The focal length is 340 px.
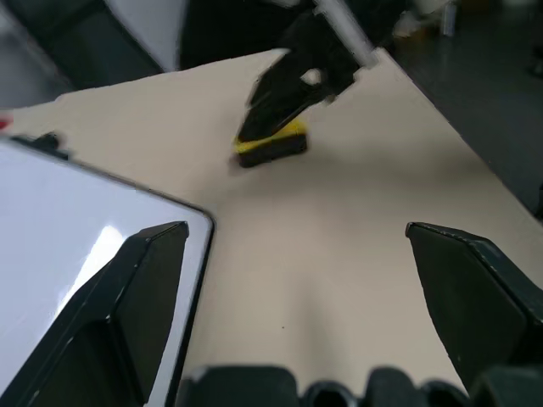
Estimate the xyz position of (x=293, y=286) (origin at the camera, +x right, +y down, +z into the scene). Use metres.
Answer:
(0.015, 0.054, 0.219)

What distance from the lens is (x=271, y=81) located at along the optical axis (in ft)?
0.843

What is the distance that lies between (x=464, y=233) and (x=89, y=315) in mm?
83

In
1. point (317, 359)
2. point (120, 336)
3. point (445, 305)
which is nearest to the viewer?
point (120, 336)

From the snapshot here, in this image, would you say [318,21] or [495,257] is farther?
[318,21]

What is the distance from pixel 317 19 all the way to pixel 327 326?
7.60 inches

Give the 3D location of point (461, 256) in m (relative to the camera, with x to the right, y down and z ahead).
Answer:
(0.043, 0.012, 0.076)

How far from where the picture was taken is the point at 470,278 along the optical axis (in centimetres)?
7.2

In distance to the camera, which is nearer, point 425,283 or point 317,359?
point 425,283

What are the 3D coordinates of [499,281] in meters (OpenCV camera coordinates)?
(0.044, 0.015, 0.064)

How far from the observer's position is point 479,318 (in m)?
0.069

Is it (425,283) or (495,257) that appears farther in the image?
(425,283)

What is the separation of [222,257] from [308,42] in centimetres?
16.2

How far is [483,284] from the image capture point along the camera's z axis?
0.223ft

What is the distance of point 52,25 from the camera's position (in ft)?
2.723

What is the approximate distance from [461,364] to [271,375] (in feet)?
0.161

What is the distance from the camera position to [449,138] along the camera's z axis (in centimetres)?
30.0

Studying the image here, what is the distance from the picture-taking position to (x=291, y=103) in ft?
0.856

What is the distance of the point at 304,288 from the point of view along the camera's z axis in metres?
0.215

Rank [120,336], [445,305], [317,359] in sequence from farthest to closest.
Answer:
1. [317,359]
2. [445,305]
3. [120,336]

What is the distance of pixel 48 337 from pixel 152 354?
0.023 meters

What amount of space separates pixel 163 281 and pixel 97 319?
0.077 ft

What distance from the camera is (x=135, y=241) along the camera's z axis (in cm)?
7.5
